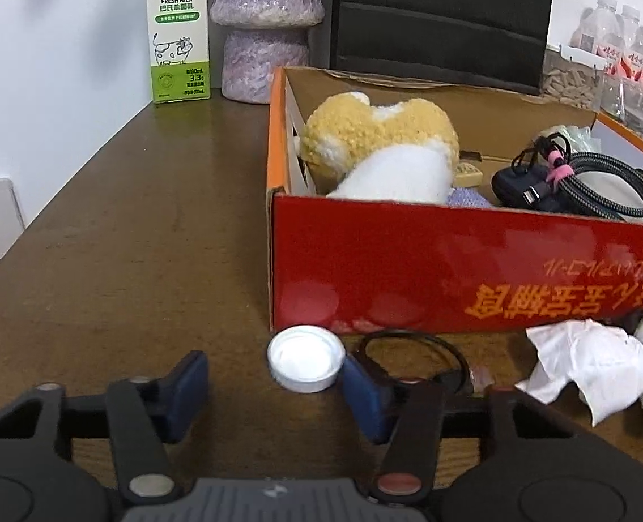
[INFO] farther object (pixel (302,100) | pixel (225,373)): pixel (302,100)
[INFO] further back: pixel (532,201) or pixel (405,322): pixel (532,201)
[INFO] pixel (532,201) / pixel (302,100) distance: 20.3 centimeters
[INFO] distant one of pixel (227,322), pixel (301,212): pixel (227,322)
